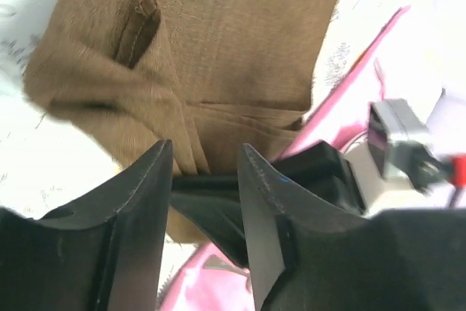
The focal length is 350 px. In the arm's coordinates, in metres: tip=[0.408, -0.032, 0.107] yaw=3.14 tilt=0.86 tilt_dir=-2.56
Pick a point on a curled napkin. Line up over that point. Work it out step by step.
Curled napkin: at (185, 40)
Spot straight below the gripper: (124, 105)
Error right in the picture ≈ 0.060 m
Error up in the picture ≈ 0.022 m
Picture right, in the arm's axes = (cos(yaw), sin(yaw)) = (cos(3.14), sin(3.14)) = (-1.000, 0.002)
Picture up, in the arm's axes = (-sin(yaw), cos(yaw)) = (-0.002, -1.000)
Move = error right × picture right + error up × picture up = 0.060 × (-1.000, 0.002) + 0.022 × (-0.002, -1.000) = (-0.060, -0.022) m
New position = tip + move = (0.408, -0.032) + (-0.060, -0.022) = (0.348, -0.054) m
Distance to move = √((-0.060)² + (-0.022)²) = 0.064 m
Lined up before the move (within 0.02 m)? 0.064 ≥ 0.02, so no
